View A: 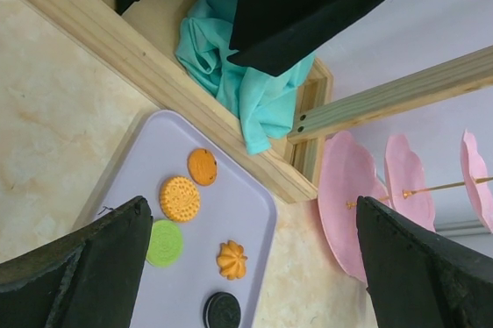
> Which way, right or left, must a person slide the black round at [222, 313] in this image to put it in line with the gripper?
right
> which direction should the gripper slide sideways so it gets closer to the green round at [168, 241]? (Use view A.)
left
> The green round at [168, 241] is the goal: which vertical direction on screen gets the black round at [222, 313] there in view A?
up
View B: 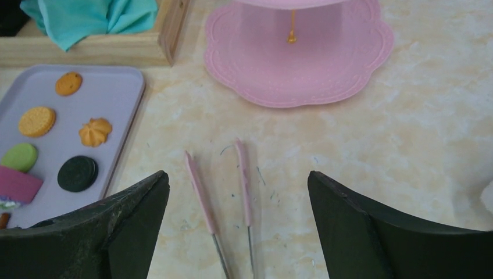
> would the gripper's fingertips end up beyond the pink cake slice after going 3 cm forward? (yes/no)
no
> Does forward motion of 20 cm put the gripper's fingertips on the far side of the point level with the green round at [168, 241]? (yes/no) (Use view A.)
yes
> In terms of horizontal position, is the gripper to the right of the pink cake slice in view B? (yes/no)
yes
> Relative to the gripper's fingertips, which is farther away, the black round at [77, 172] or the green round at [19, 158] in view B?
green round
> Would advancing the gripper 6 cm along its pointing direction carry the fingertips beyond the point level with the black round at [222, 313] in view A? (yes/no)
yes
